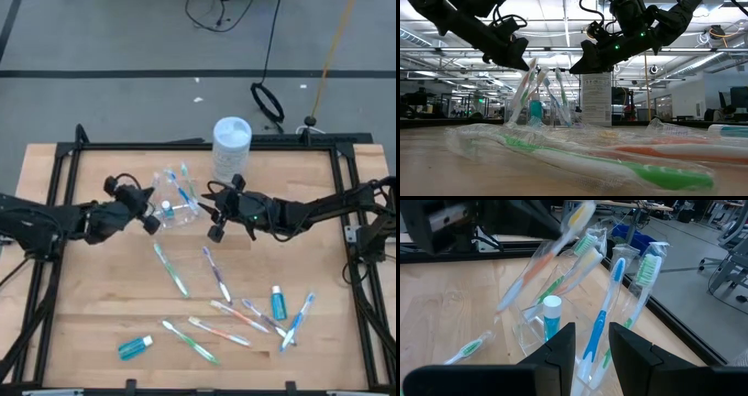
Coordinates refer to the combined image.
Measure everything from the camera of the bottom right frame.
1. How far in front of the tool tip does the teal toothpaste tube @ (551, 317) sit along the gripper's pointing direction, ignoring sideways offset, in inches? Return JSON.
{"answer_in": 3.8}
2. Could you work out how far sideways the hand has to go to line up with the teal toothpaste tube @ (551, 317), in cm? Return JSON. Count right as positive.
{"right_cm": -3.9}
